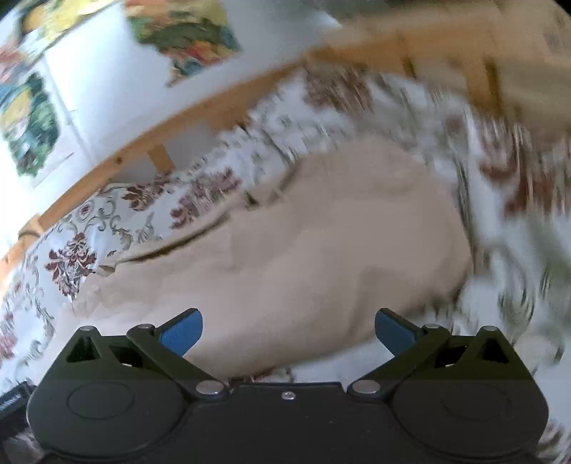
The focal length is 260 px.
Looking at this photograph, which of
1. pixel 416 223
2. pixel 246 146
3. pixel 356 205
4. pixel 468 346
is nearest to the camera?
pixel 468 346

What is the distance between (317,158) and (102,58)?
73.3 centimetres

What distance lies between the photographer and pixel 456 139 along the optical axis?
9.94 inches

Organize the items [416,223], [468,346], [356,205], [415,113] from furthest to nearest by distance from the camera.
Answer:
[415,113], [356,205], [416,223], [468,346]

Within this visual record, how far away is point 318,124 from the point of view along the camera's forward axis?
0.460 metres

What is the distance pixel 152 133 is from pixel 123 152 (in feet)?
0.331

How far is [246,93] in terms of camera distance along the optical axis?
636mm

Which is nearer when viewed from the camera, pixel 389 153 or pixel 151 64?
pixel 389 153

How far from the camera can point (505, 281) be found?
143 millimetres

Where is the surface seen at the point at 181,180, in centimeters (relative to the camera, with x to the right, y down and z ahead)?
(-26.2, -16.0, 60.7)

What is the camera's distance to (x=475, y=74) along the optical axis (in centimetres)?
26.1

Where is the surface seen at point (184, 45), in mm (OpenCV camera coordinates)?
(-300, -575, 563)

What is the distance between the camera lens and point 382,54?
422 mm

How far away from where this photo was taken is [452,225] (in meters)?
0.193

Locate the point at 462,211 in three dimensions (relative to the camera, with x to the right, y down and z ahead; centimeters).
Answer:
(15.2, -2.9, 19.7)

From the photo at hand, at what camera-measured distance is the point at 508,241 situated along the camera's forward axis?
15.1 centimetres

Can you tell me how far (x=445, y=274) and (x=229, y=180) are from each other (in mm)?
420

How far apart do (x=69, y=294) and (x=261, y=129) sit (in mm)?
539

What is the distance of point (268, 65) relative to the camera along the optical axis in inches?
26.17

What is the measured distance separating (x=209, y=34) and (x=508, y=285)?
85.7 cm

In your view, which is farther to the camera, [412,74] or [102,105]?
[102,105]
